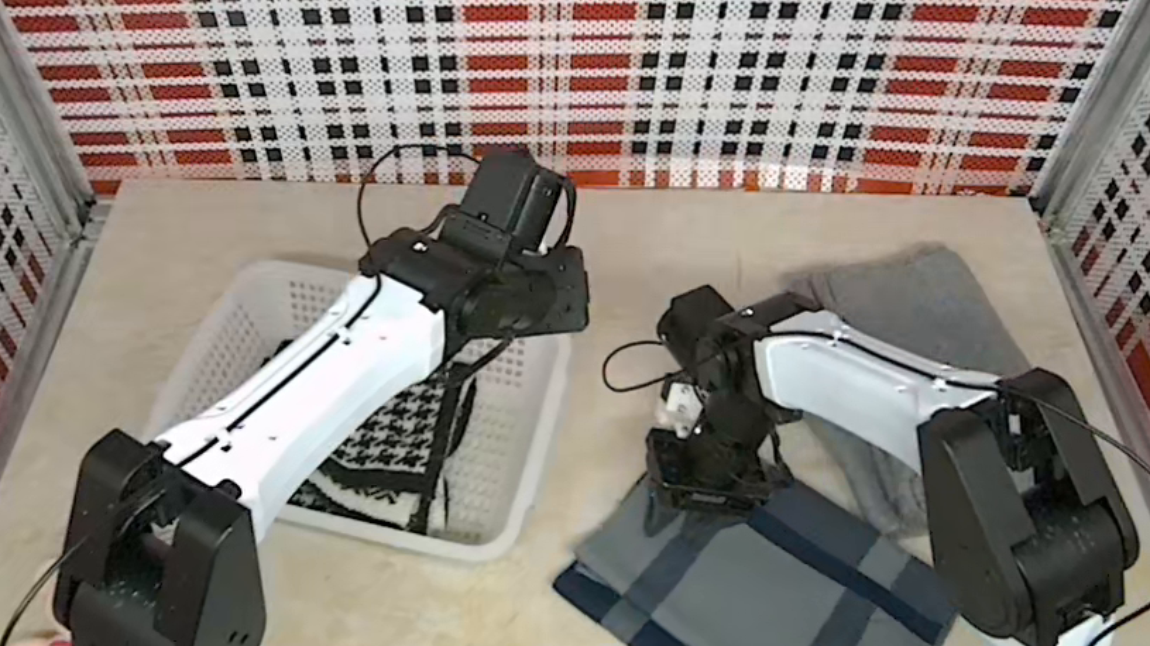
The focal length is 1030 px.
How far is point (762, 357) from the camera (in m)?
0.726
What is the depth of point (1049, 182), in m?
1.243
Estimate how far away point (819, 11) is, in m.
1.100
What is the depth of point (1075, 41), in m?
1.112
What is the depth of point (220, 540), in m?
0.477
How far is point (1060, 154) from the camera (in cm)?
122.5
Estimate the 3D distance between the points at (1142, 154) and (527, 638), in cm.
82.8
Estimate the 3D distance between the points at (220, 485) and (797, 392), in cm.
39.6
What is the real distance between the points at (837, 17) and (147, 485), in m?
0.878
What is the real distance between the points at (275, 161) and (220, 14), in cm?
22.1
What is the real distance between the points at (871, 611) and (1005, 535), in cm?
36.8
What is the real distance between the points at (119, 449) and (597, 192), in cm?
83.5
